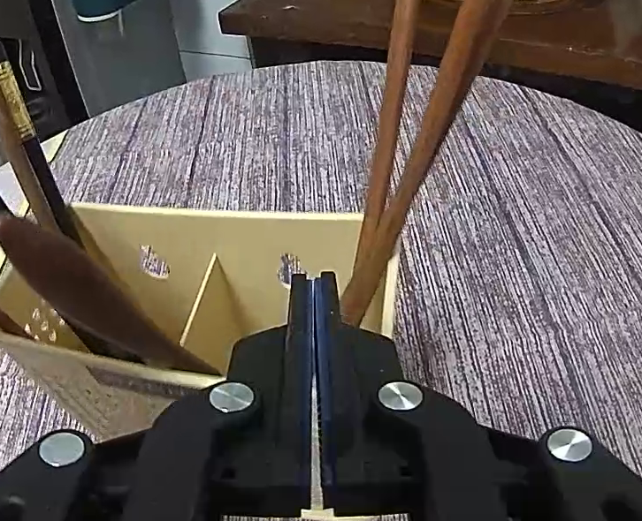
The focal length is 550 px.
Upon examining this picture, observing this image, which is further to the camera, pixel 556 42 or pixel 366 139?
pixel 556 42

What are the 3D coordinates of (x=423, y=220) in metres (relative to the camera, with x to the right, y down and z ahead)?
(0.076, -0.029, 0.403)

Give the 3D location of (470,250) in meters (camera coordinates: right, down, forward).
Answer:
(0.105, -0.005, 0.377)

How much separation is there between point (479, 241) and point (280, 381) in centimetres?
31.3

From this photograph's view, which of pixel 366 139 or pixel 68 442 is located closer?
pixel 68 442

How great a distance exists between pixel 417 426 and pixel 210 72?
3.222 feet

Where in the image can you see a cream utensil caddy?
(97, 377)

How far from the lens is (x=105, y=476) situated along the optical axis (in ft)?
0.233

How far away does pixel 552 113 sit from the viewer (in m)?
0.476

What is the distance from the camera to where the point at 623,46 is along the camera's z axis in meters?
0.554

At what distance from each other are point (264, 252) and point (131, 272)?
6.6 cm

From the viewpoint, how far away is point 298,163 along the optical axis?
0.465m

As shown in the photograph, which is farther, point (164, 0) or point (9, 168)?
point (164, 0)

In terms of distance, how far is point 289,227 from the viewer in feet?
0.645

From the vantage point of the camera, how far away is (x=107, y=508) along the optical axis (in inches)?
2.70

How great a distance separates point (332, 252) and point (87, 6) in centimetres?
66.9

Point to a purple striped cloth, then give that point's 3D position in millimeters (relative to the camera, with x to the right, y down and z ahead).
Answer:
(575, 244), at (184, -6, 366)

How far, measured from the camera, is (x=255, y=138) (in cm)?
49.8

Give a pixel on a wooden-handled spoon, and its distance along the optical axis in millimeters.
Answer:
[97,298], 138 millimeters

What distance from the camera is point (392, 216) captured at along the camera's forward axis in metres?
0.165
